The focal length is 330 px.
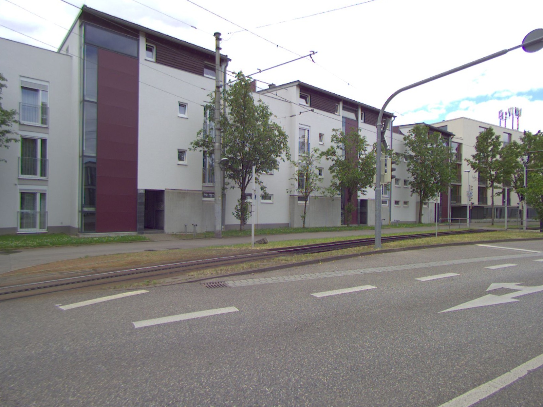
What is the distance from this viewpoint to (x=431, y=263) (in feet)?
30.7

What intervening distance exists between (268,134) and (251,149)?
203cm

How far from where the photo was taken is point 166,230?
19236 mm

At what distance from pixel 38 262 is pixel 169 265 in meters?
4.08

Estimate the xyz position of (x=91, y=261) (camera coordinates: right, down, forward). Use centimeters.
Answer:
(-515, 158, 931)

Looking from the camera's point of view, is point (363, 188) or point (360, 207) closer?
point (363, 188)

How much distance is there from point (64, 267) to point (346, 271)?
694 centimetres

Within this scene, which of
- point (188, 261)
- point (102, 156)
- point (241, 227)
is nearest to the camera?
point (188, 261)

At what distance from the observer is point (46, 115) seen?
690 inches

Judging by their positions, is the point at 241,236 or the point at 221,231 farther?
the point at 221,231

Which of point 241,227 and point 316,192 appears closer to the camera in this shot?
point 241,227

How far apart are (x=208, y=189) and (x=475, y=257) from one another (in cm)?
1503

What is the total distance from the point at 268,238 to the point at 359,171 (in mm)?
13226

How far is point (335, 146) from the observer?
27518 mm

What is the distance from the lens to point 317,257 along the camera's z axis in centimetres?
940

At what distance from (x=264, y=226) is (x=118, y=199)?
997 cm

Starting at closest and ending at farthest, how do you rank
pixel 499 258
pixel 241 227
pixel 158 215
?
pixel 499 258
pixel 158 215
pixel 241 227

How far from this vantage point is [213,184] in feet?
58.9

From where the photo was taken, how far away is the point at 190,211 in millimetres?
20239

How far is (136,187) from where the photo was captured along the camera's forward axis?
1808 centimetres

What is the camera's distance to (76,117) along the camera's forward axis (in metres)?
16.9

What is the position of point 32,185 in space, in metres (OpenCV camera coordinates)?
(-12.60, -0.92, 17.15)

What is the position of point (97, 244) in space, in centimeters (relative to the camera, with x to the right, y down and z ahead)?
(-750, 169, 1408)
